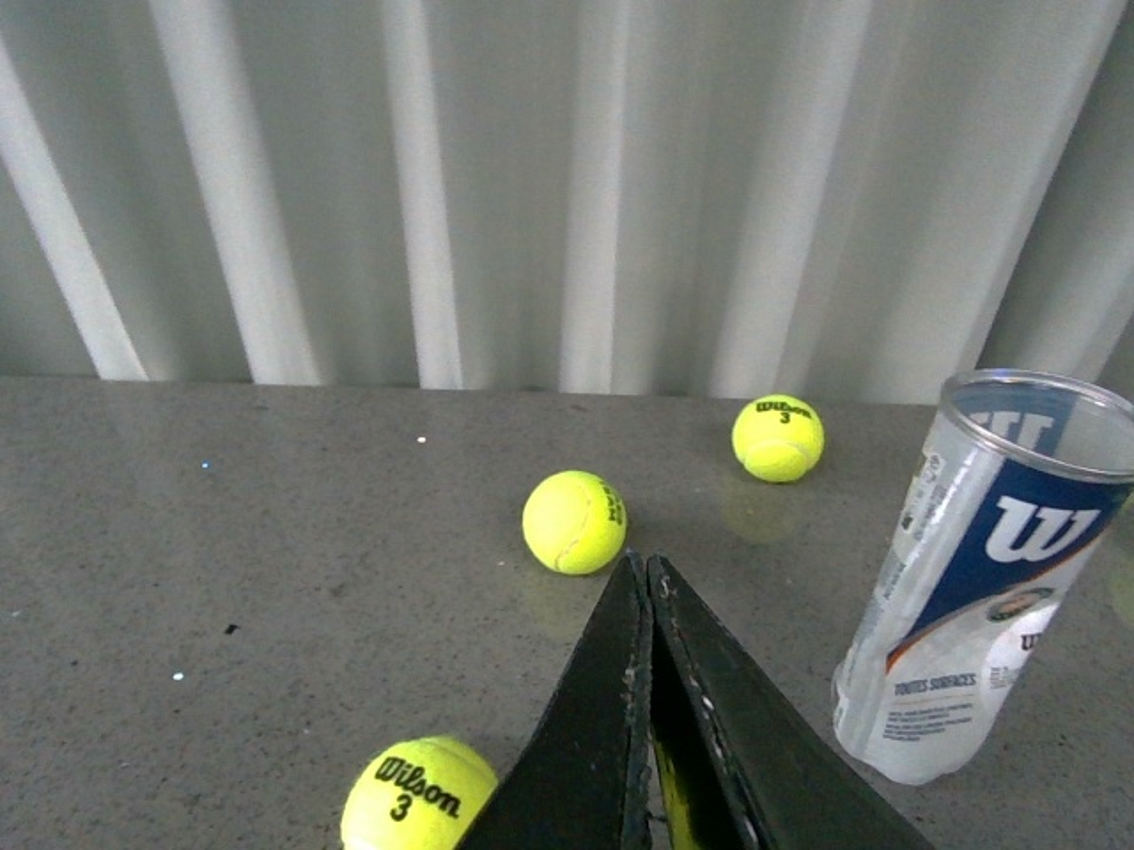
Operator: Facing the camera, which way do I nudge the yellow-green ball @ (776, 432) so it gets nearer the Wilson ball @ (573, 514), my left or right?
Robot: right
Operator: Sliding the Wilson ball @ (573, 514) straight sideways in the image until it meets the yellow-green ball @ (776, 432), which direction would it travel: right or left?
Robot: right
